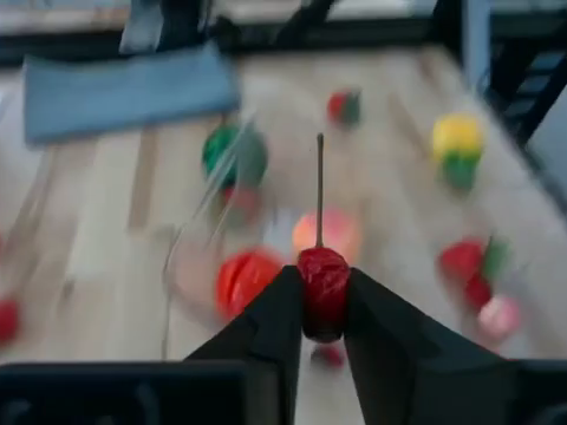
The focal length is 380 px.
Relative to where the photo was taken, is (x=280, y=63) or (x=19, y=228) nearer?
(x=19, y=228)

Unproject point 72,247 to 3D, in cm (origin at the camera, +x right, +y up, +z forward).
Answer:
(-18.5, -3.1, 33.4)

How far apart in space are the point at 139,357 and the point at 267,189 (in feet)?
0.611

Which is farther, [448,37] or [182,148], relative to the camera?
[448,37]

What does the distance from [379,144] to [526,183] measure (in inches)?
6.03

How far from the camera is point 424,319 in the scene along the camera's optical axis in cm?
7.3

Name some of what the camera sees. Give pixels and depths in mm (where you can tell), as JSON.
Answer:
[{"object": "dark red cherry", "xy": [323, 281], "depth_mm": 95}, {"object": "thin stem", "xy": [320, 188]}]

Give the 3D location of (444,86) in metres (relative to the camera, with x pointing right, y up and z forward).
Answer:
(0.209, 0.163, 0.493)

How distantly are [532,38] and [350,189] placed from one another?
16.26 inches

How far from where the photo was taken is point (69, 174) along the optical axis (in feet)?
1.274

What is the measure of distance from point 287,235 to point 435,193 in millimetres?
156

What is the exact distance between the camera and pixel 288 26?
51.1 cm

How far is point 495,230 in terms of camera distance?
0.349m

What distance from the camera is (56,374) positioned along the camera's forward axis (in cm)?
3.4

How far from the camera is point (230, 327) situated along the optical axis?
69 millimetres

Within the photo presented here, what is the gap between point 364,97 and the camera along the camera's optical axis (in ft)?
1.557

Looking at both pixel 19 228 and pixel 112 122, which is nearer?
pixel 19 228

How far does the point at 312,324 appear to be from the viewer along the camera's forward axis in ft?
0.313
